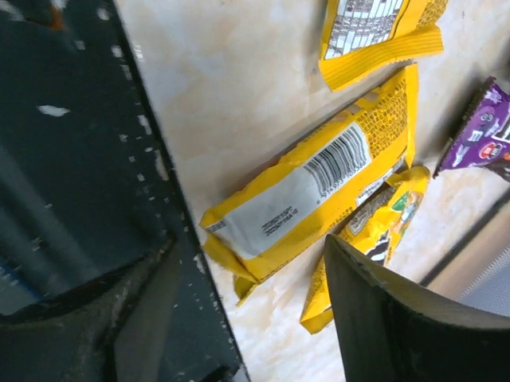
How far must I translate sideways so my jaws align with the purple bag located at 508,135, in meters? 0.163 meters right.
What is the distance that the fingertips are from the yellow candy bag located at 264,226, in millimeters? 17 millimeters.
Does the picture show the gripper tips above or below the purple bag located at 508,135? Below.
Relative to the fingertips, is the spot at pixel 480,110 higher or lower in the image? Higher.
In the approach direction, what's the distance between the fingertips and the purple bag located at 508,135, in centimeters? 8.9 centimeters.
